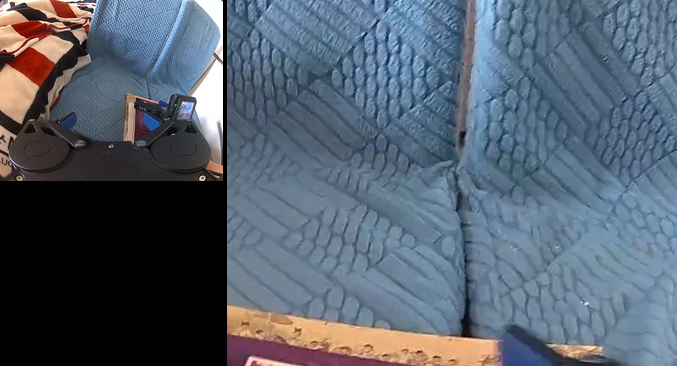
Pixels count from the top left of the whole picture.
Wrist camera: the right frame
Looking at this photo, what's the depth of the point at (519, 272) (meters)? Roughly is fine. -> Around 0.27 meters
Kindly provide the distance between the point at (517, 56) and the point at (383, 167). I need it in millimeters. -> Around 124 millimeters
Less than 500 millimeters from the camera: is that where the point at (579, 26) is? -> Yes
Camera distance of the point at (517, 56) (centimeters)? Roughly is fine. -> Around 29 centimeters
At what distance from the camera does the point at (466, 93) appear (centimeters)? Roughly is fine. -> Around 31 centimeters
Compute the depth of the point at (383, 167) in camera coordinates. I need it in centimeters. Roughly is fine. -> Around 34 centimeters
